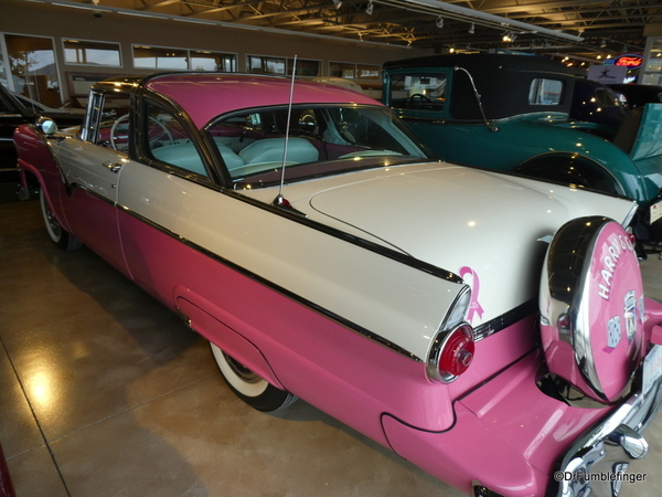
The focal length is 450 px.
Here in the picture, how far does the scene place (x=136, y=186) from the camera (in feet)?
8.01

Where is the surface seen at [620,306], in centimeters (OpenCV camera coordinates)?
(98, 20, 153)

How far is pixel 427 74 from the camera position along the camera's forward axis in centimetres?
511

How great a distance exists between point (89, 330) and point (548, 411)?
8.89 ft

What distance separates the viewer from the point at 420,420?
1284mm

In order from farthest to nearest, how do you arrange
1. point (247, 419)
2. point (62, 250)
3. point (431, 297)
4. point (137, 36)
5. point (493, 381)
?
1. point (137, 36)
2. point (62, 250)
3. point (247, 419)
4. point (493, 381)
5. point (431, 297)

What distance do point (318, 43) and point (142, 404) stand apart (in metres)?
18.0

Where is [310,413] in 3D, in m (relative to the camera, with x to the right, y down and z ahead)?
(-0.10, 0.82, 2.25)

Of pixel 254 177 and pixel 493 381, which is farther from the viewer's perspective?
pixel 254 177

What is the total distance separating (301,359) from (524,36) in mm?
18385

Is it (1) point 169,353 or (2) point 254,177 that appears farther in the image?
(1) point 169,353

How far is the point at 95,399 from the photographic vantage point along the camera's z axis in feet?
7.60

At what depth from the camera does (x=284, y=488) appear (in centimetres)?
183

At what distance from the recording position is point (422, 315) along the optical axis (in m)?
1.23

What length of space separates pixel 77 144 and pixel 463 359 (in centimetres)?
306

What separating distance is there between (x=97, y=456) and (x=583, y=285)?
204cm

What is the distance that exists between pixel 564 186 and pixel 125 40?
14276 millimetres

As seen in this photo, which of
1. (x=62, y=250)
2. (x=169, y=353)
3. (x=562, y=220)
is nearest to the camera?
(x=562, y=220)

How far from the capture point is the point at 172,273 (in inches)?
86.6

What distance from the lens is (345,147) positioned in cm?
275

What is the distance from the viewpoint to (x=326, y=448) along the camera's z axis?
80.0 inches

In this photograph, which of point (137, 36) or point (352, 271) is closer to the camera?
point (352, 271)

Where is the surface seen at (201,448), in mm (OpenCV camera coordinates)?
(-578, 893, 2016)
